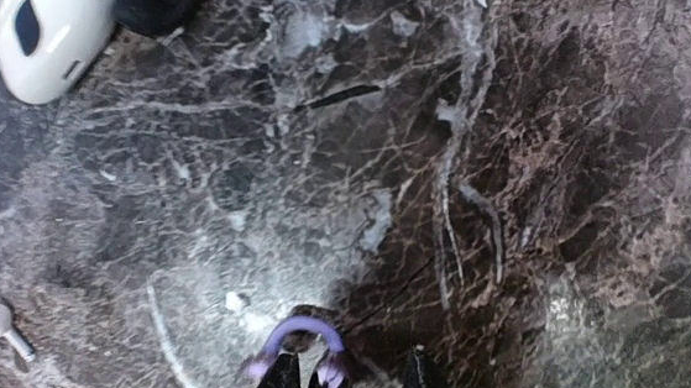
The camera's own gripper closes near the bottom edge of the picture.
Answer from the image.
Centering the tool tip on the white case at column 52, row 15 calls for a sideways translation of 8.4 centimeters left.
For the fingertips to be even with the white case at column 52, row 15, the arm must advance 3.9 centimeters.
